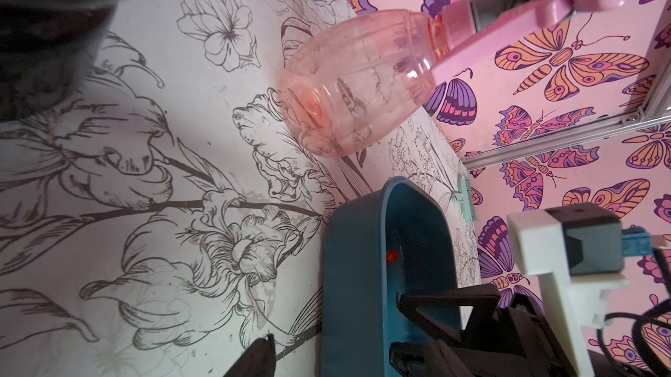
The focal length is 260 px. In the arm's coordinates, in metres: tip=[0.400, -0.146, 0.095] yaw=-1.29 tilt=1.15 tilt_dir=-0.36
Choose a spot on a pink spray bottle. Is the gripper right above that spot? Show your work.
Pink spray bottle: pixel (369, 69)
Where the gripper would land: (230, 339)
Gap right in the image ≈ 0.019 m
Gap up in the image ≈ 0.146 m
Image right, in the arm's axes = (cos(yaw), sin(yaw)) = (cos(-1.29), sin(-1.29)) = (0.277, -0.961)
Image up, in the arm's axes = (-sin(yaw), cos(yaw)) = (0.961, 0.277)
Move = gap right × image right + gap up × image up = 0.019 × (0.277, -0.961) + 0.146 × (0.961, 0.277) = (0.146, 0.022) m
New position = tip + move = (0.400, -0.146) + (0.146, 0.022) = (0.546, -0.124) m
Length of the move = √(0.146² + 0.022²) = 0.148 m
Lined up (within 0.02 m)? 0.148 ≥ 0.02, so no
